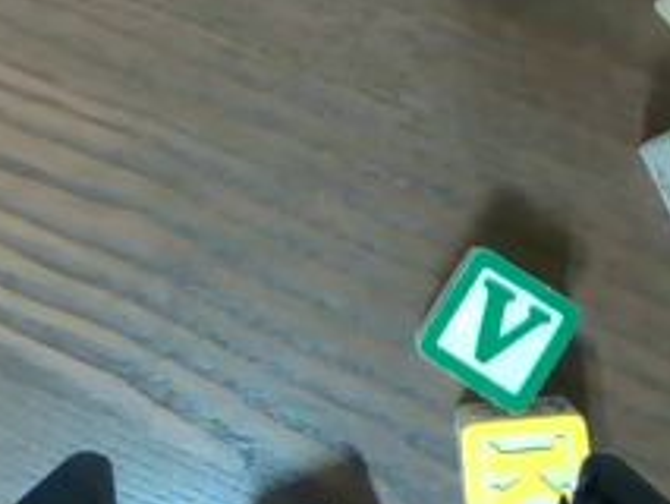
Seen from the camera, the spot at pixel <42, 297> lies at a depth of 28.8 cm.
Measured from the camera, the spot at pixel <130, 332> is 28.6 cm away.
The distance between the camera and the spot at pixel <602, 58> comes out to 27.8 cm.
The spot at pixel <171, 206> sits 28.5 cm from the camera.
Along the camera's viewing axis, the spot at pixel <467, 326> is 25.1 cm out.
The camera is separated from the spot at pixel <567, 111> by 27.9 cm.
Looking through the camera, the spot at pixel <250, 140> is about 28.4 cm away.
